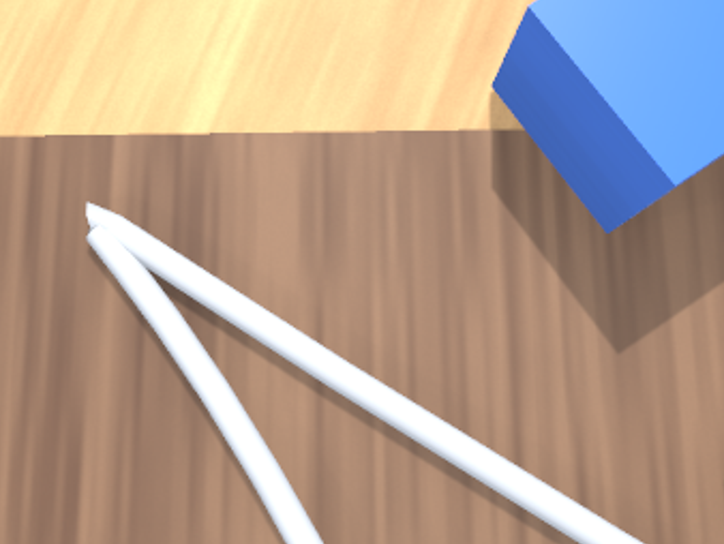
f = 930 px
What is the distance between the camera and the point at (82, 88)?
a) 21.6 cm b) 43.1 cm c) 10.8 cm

a

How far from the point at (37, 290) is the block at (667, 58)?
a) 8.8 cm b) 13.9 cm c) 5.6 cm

b

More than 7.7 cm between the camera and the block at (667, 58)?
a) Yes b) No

a

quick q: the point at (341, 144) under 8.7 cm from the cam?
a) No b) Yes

a

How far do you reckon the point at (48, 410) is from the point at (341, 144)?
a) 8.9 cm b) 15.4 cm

a

